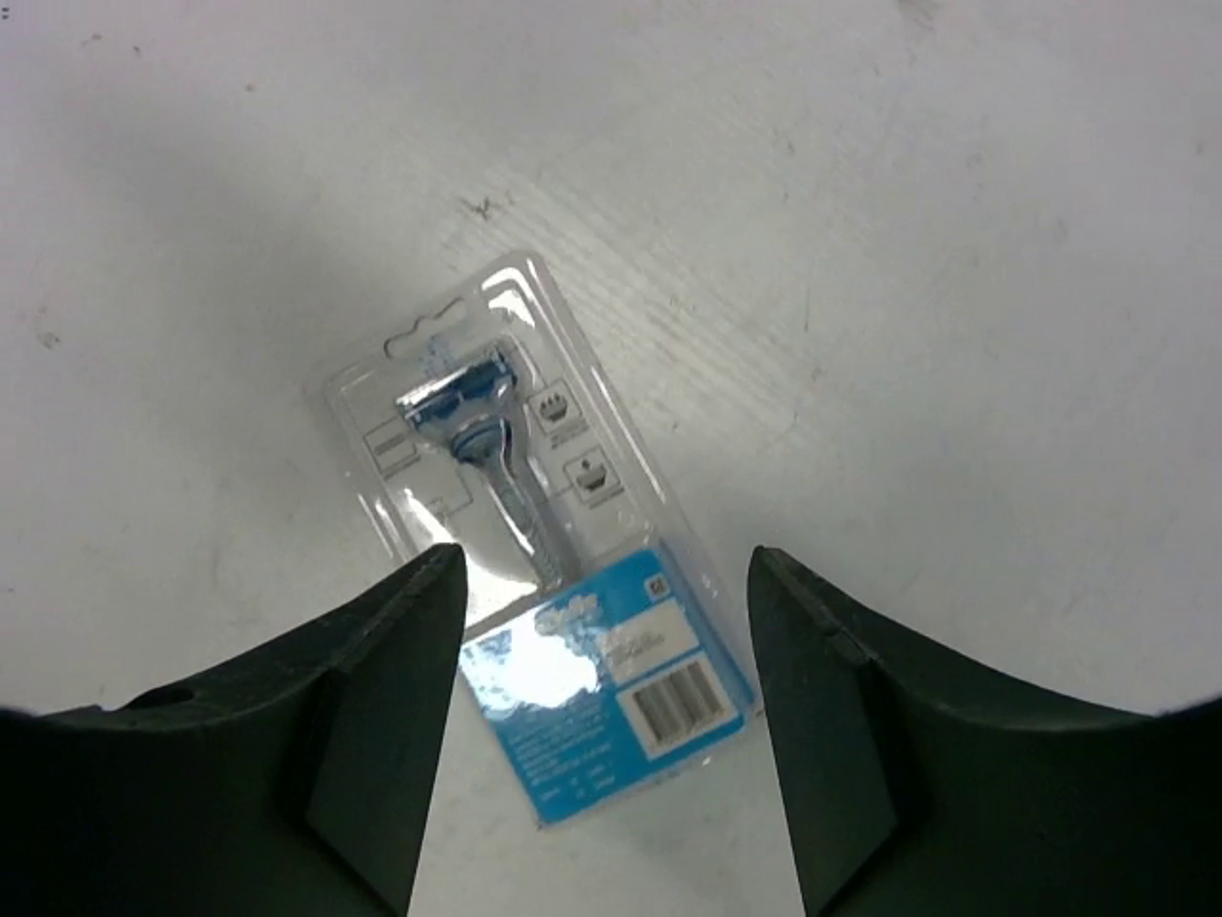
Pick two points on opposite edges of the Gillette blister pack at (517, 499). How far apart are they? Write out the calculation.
Physical size ≈ 18.9 cm
Edges: (413, 311), (668, 772)
Size in the image = √((668 - 413)² + (772 - 311)²) = 527 px
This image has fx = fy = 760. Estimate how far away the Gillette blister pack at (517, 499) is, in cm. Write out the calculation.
Distance from the camera = focal length · physical size / size in the image = 760 · 18.9 / 527 = 27.3 cm
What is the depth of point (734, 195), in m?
0.27
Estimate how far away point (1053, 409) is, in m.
0.26
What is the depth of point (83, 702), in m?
0.30
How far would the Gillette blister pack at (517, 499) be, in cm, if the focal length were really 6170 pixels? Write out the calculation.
Distance from the camera = focal length · physical size / size in the image = 6170 · 18.9 / 527 = 221.3 cm
